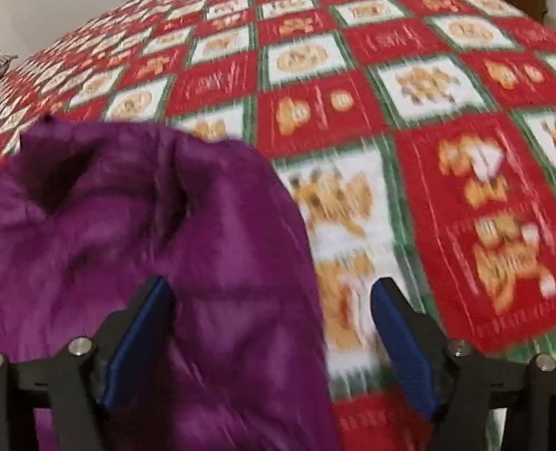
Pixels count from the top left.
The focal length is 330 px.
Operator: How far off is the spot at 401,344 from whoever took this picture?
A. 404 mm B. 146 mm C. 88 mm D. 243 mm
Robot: C
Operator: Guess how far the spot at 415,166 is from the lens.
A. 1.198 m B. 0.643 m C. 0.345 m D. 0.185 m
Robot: D
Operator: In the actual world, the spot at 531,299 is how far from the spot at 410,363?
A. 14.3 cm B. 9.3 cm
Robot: B
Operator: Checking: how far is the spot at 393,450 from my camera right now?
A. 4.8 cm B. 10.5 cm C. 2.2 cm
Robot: B
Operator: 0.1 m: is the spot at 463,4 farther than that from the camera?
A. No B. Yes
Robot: B
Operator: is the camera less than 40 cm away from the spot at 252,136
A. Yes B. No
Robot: A
